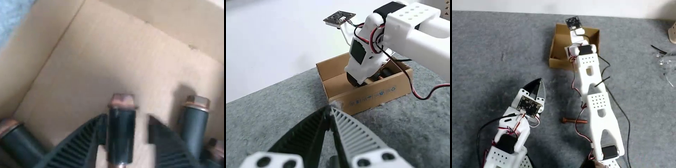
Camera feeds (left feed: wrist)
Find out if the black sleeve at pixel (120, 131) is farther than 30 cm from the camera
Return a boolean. False
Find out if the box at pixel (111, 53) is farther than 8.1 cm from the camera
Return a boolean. True
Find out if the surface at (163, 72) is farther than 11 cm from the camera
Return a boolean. True
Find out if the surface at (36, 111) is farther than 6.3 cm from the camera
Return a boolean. True
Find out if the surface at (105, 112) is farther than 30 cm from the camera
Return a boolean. False
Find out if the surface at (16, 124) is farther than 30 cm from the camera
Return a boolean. False
